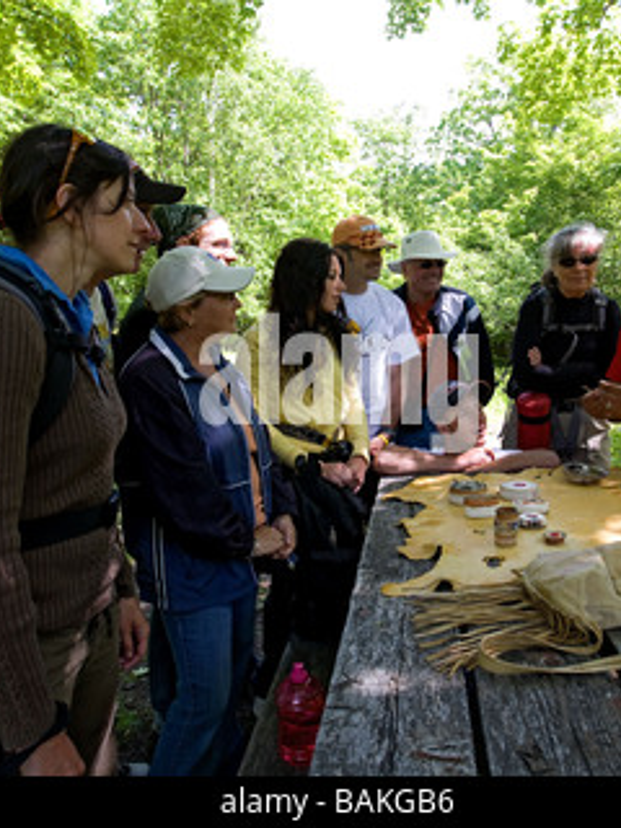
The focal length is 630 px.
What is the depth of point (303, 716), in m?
2.332
